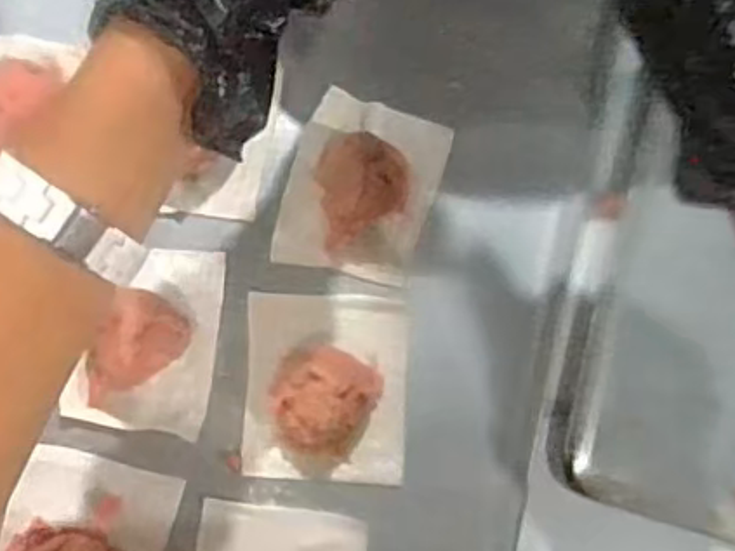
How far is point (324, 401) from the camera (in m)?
0.419
